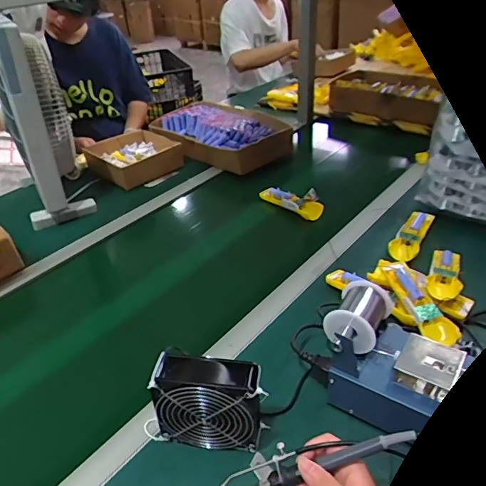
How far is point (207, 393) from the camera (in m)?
0.51
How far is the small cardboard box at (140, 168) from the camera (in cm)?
127.3
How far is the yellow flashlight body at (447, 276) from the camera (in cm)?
69.6
